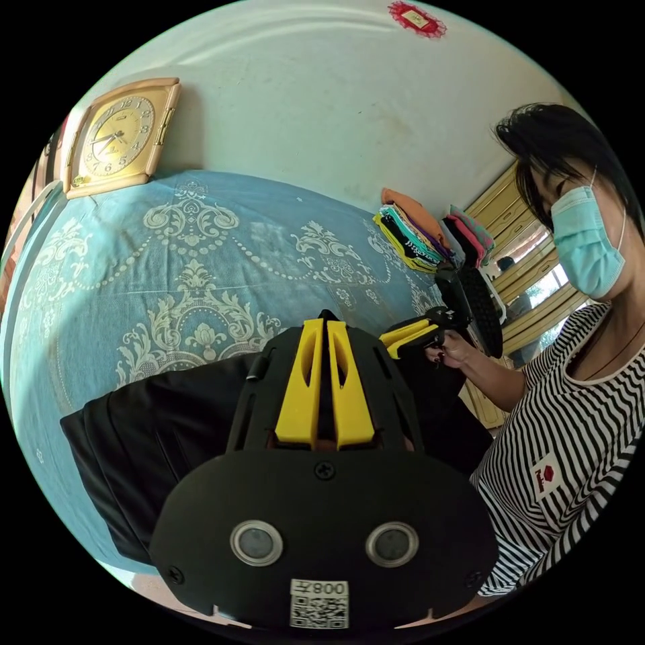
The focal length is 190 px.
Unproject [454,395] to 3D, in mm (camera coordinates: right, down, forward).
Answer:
(406, 209, 493)

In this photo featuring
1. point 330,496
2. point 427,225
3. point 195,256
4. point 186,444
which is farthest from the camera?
point 427,225

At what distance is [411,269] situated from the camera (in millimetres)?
848

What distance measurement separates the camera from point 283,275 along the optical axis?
42.4cm

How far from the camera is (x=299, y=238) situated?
1.709ft

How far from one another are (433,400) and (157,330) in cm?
62.8

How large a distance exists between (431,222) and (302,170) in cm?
64.2

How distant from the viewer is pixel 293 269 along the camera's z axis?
17.79 inches

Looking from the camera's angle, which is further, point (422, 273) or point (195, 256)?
point (422, 273)

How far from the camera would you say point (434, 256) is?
88.9cm

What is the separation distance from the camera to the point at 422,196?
969 mm

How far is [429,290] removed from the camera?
83.8 centimetres

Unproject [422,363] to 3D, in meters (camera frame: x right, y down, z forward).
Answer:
(0.266, 0.096, 0.478)

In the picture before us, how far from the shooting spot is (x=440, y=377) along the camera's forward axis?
0.497 metres

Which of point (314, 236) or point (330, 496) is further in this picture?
point (314, 236)

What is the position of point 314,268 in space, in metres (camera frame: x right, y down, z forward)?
(-0.029, -0.161, 0.489)

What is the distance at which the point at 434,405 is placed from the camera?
1.421ft

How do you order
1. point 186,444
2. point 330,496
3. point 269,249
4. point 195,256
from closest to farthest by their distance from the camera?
point 330,496 < point 186,444 < point 195,256 < point 269,249

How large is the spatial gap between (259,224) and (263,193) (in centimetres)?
20.2

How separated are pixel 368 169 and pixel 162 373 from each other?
1100 mm

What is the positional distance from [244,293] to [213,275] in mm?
76

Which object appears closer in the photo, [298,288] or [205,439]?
[205,439]

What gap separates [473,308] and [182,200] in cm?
113.0
